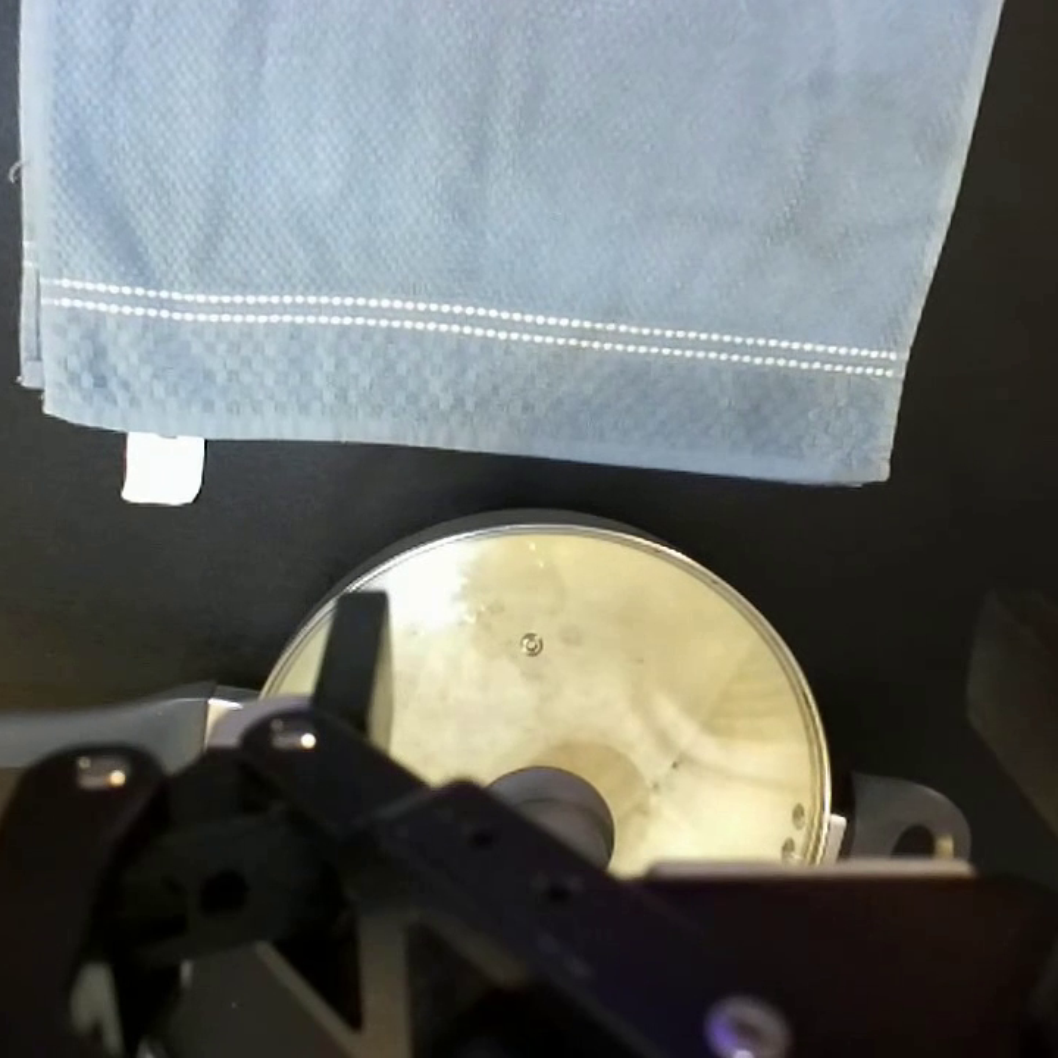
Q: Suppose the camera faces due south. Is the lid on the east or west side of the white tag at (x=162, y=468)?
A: West
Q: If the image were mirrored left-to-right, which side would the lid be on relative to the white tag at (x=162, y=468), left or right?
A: Left
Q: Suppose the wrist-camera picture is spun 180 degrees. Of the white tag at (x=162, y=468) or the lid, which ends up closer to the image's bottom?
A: The white tag
